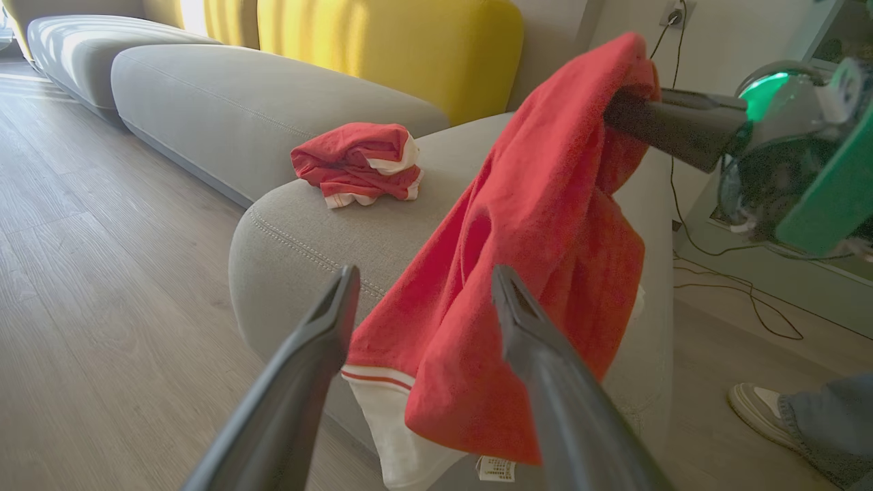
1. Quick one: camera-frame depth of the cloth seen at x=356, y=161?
~16.5 in
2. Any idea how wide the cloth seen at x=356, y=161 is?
~3.9 in
